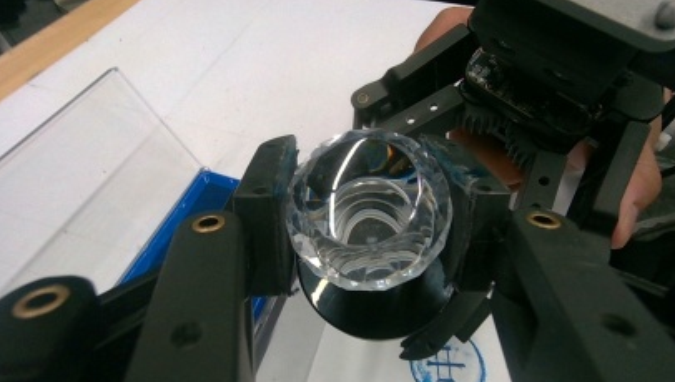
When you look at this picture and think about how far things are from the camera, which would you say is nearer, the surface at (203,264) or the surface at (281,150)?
The surface at (203,264)
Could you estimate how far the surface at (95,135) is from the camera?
About 7.8 inches
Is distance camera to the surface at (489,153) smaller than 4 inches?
No
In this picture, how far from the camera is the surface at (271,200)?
About 3.2 inches
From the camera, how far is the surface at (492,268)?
About 3.3 inches
